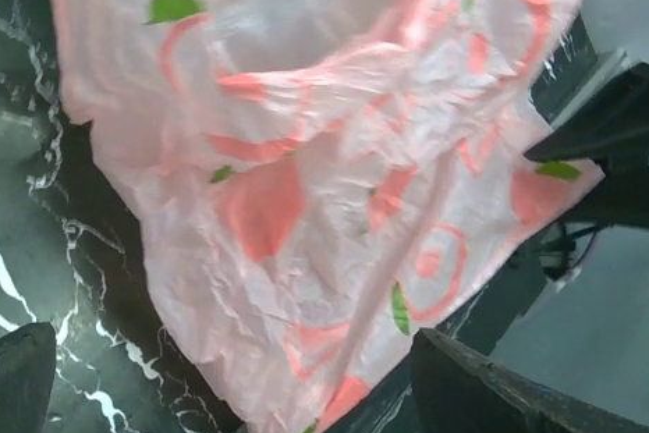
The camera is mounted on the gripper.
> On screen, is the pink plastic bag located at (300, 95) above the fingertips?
Yes.
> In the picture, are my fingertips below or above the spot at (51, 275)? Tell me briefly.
In the picture, the fingertips are below the spot at (51, 275).
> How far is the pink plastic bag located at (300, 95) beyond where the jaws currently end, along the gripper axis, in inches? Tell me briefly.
Something like 5.2 inches.
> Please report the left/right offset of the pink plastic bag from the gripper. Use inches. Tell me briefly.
It's 1.1 inches to the right.
